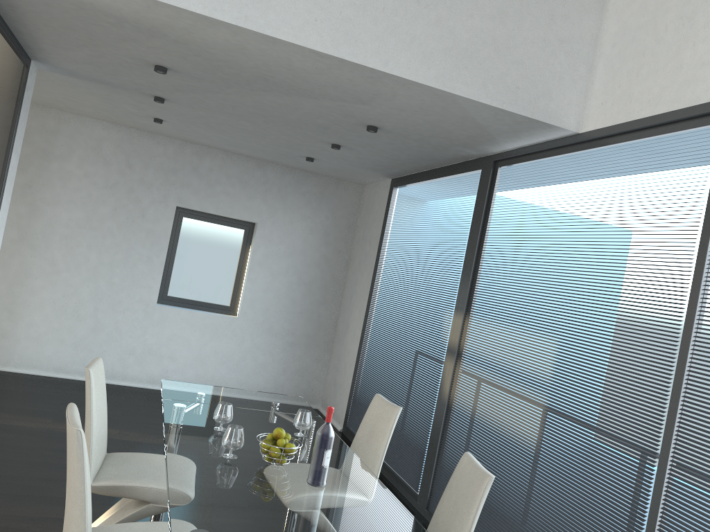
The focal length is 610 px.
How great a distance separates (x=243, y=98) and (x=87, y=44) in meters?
1.03

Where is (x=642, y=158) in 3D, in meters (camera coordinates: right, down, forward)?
(1.47, -0.55, 3.14)

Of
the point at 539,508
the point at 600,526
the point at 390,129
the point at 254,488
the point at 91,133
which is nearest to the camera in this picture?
the point at 254,488

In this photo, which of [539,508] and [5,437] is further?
[5,437]

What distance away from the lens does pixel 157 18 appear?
309 centimetres

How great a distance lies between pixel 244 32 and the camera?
3.05m

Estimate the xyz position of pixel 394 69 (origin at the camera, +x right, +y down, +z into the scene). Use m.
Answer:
(0.21, -1.03, 3.24)

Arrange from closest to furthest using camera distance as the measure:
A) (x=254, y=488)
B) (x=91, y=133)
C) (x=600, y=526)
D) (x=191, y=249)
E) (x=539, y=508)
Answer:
(x=254, y=488) < (x=600, y=526) < (x=539, y=508) < (x=91, y=133) < (x=191, y=249)

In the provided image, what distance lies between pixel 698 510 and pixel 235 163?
5571mm

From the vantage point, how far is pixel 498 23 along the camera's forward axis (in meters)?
3.42

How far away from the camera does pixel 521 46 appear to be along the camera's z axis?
3.47 metres

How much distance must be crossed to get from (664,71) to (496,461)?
239cm

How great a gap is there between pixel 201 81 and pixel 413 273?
246 cm

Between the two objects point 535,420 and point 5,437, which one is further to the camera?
point 5,437

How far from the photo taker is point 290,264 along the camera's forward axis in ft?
23.2

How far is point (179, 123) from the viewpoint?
5.73 meters

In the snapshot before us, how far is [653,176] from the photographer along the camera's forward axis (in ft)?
9.98

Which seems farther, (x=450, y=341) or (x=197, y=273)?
(x=197, y=273)

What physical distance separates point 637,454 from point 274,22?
2.66 metres

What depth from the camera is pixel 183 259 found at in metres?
6.92

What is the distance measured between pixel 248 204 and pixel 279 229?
449 mm

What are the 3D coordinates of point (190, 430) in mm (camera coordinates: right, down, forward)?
(-791, 791, 2955)

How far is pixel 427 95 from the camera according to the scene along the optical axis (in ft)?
11.4
